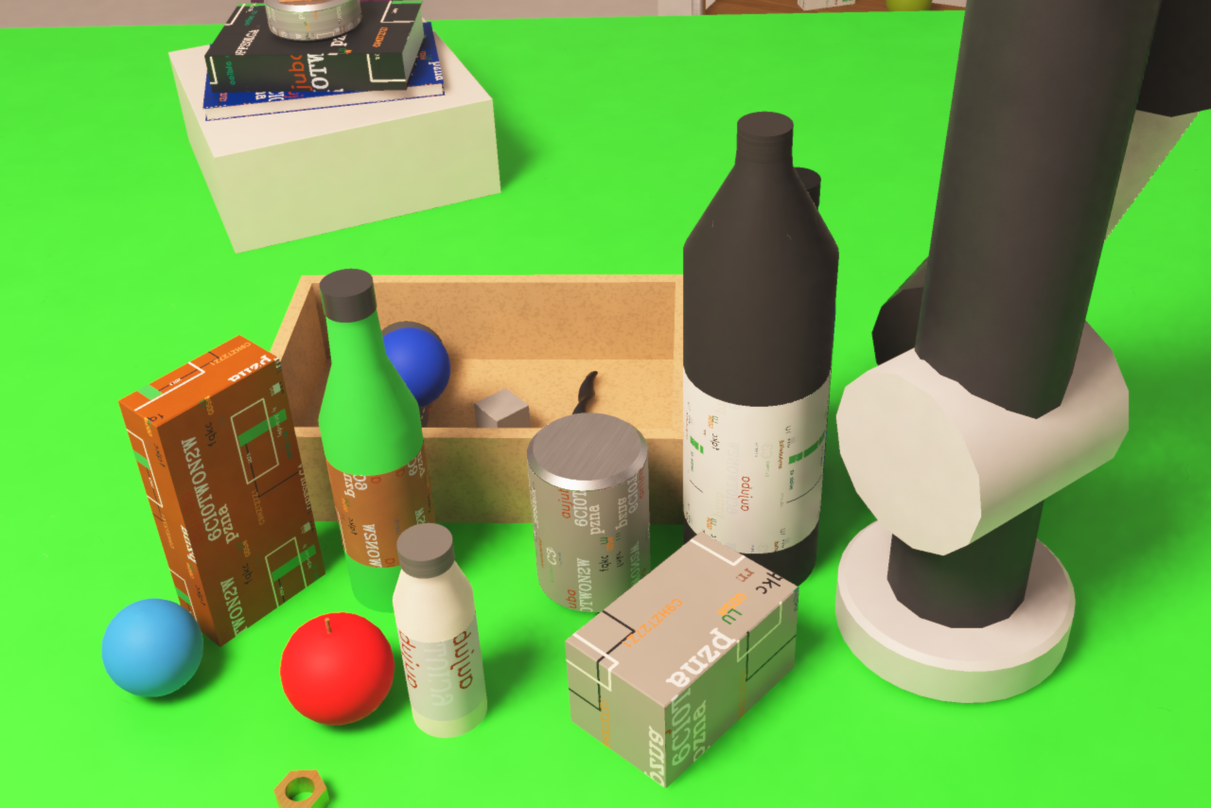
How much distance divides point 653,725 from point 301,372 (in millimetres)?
435

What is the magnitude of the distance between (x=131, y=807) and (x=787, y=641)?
0.39 m

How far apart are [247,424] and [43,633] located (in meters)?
0.21

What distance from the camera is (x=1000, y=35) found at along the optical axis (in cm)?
61.8

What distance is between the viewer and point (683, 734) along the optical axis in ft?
2.55

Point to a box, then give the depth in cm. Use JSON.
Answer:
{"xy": [681, 657], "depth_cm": 77.4}

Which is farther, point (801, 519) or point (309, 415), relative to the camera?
point (309, 415)

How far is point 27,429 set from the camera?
42.29 inches

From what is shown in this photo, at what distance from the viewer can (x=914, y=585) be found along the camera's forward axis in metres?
0.83

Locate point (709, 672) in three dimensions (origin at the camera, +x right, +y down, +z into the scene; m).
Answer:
(0.057, 0.146, 0.770)

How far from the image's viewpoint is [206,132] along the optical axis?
124.8 cm

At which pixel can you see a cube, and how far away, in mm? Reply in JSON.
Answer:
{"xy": [502, 411], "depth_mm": 1019}

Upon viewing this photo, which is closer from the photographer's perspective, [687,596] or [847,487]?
[687,596]

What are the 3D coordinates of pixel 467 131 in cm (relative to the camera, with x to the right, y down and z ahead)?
(-12.6, -25.0, 129.3)

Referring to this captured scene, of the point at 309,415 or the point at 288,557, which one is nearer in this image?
the point at 288,557

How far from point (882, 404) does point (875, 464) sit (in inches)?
1.65

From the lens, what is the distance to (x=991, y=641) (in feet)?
2.69

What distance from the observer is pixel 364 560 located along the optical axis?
880mm

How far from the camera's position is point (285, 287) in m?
1.22
